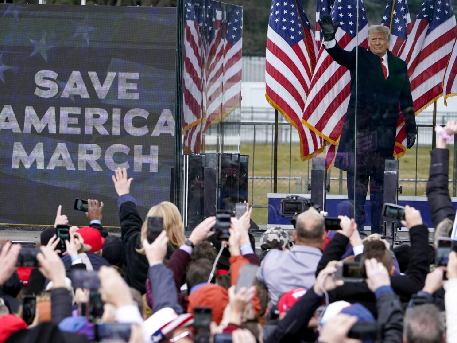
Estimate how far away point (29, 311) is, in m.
25.495
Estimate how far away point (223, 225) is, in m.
27.694
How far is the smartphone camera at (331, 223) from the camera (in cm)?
3050.0
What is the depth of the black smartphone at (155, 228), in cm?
2460.0
